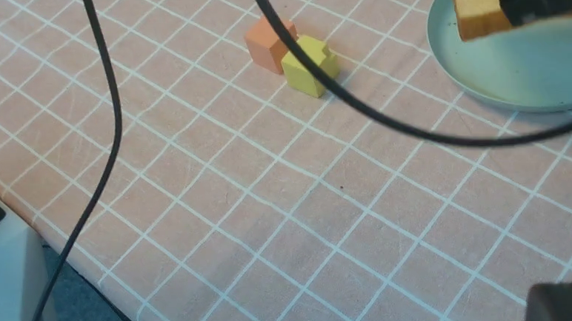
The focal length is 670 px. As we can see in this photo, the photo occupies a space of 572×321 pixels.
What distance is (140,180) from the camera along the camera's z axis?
0.600m

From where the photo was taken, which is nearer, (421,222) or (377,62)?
(421,222)

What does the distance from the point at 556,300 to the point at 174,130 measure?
54.7 centimetres

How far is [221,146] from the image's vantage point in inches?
23.65

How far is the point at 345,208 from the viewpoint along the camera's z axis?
53.3 centimetres

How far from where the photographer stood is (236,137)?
60.2 centimetres

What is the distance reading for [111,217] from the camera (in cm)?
58.5

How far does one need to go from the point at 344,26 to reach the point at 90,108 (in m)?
0.261

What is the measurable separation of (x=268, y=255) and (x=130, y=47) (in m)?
0.300

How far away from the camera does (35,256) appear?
59.5cm

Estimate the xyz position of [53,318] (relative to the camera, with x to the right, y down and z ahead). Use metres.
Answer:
(-0.216, 0.147, 0.630)

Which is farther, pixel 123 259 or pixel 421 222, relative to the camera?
pixel 123 259

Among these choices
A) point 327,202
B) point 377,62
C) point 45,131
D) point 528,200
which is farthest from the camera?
point 45,131

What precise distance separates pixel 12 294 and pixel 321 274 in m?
0.262

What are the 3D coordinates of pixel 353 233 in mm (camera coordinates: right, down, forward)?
(53, 57, 519)

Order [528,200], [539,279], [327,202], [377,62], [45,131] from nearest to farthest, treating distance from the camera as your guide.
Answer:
1. [539,279]
2. [528,200]
3. [327,202]
4. [377,62]
5. [45,131]

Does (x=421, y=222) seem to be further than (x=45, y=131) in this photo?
No

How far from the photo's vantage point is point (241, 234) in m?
0.544

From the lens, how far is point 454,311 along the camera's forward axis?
46.5cm

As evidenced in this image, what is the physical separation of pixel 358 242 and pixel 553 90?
204mm

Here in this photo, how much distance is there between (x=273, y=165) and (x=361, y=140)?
7.9 cm

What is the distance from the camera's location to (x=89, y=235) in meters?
0.580

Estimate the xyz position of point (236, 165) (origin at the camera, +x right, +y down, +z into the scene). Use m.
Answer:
(-0.043, 0.004, 0.584)
